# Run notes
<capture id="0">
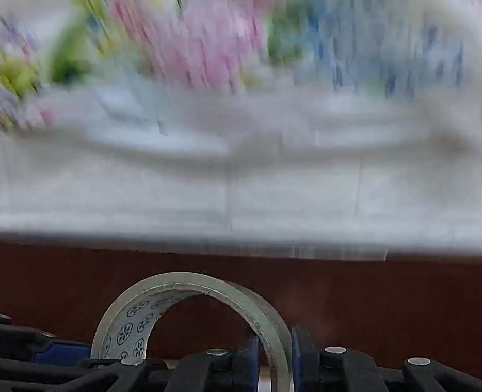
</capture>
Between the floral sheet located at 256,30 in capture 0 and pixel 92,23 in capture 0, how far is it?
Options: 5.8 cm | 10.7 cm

10.7 cm

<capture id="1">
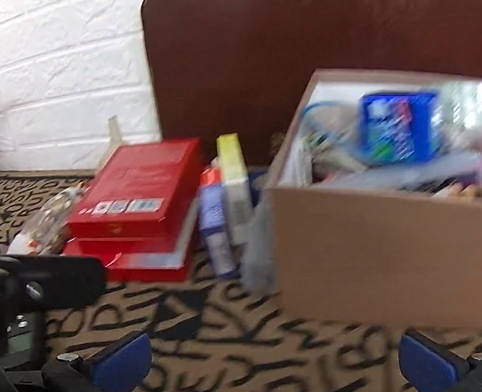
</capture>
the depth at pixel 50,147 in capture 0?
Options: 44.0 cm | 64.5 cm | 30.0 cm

30.0 cm

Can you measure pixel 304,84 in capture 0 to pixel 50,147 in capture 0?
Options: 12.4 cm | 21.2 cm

21.2 cm

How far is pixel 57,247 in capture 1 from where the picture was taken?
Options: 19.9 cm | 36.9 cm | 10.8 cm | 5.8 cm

36.9 cm

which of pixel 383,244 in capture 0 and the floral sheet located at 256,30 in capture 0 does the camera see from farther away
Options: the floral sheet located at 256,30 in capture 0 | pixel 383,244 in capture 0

pixel 383,244 in capture 0

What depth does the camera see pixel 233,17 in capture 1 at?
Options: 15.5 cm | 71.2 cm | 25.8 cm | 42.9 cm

42.9 cm

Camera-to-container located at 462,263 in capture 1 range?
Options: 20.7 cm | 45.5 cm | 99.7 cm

20.7 cm

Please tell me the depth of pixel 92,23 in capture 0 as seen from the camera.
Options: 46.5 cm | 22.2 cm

22.2 cm

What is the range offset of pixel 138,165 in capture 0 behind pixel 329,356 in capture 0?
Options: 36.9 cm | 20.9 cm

20.9 cm

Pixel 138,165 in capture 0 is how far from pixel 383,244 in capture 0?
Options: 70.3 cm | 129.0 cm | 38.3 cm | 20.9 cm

20.9 cm

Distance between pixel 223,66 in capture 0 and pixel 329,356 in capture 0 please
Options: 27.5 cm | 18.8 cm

18.8 cm

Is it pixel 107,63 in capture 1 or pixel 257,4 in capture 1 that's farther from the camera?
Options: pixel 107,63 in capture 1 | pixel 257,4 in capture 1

pixel 107,63 in capture 1

